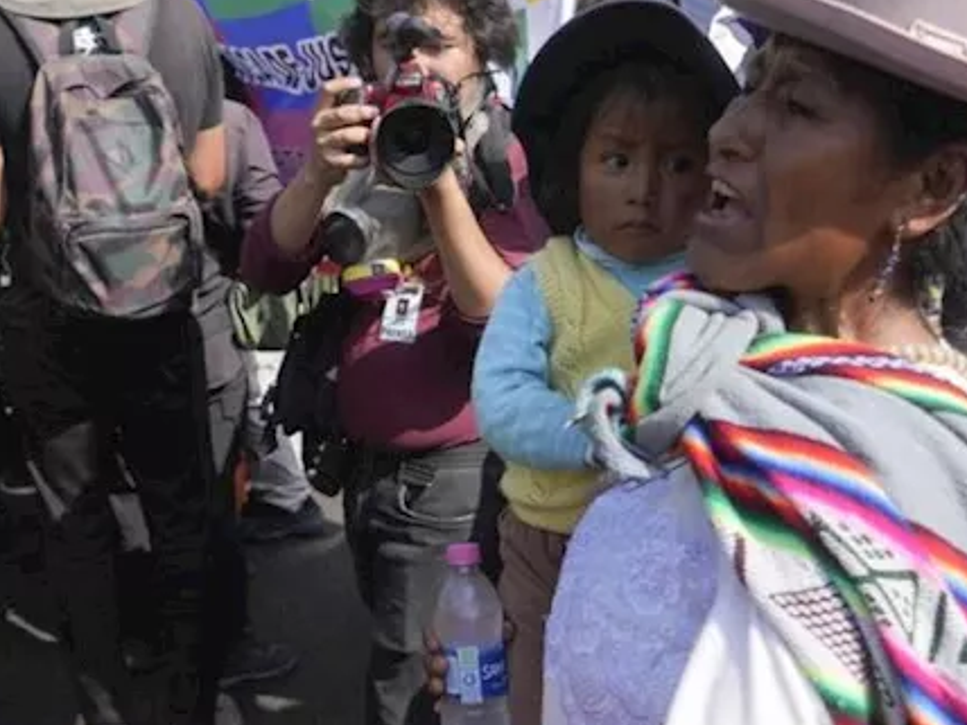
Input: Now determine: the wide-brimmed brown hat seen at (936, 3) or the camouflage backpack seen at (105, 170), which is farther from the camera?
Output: The camouflage backpack.
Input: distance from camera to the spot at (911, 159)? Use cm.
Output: Roughly 131.4 centimeters.
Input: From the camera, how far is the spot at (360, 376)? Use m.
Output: Roughly 2.655 meters.
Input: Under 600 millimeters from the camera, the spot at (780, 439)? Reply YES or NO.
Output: NO.
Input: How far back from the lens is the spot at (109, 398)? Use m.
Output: Roughly 3.030 meters.
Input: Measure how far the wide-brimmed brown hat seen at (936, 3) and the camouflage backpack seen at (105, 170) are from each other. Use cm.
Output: Roughly 172.2 centimeters.
